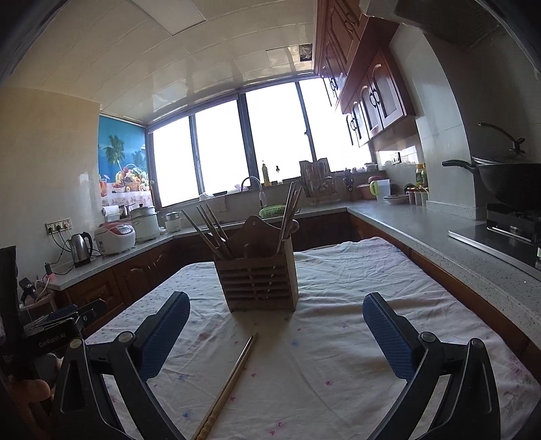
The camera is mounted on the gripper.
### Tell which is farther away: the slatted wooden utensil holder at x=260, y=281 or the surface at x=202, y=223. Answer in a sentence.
As for the slatted wooden utensil holder at x=260, y=281 and the surface at x=202, y=223, the farther away is the surface at x=202, y=223.

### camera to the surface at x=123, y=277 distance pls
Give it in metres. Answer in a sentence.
Measured from the camera, the surface at x=123, y=277 is 1.033 metres away.

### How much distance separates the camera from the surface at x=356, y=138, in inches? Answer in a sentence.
Measured from the camera, the surface at x=356, y=138 is 62.9 inches away.

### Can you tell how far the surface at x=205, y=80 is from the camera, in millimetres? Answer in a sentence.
Looking through the camera, the surface at x=205, y=80 is about 1664 millimetres away.

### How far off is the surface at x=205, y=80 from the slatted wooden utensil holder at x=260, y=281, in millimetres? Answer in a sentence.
The distance from the slatted wooden utensil holder at x=260, y=281 to the surface at x=205, y=80 is 2222 millimetres.

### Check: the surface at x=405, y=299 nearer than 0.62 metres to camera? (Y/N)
Y

